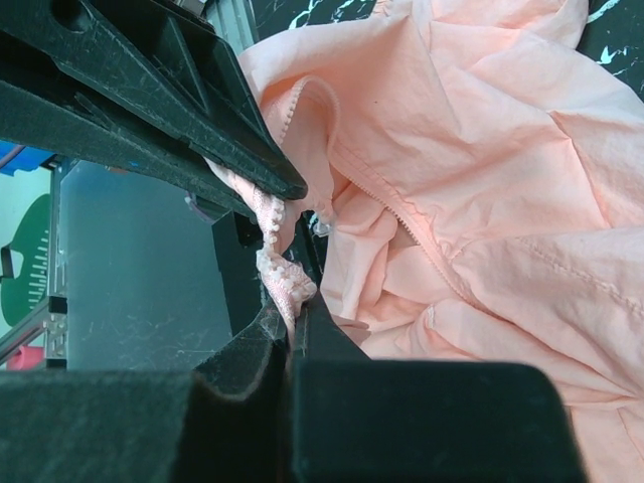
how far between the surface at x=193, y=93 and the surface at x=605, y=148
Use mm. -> 239 mm.
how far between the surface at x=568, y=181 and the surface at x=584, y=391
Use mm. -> 125 mm.
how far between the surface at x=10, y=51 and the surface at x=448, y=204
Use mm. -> 259 mm.
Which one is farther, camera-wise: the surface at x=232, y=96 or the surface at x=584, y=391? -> The surface at x=584, y=391.
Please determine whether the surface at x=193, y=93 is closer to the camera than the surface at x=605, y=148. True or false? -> True.
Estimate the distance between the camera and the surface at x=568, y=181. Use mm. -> 270 mm.
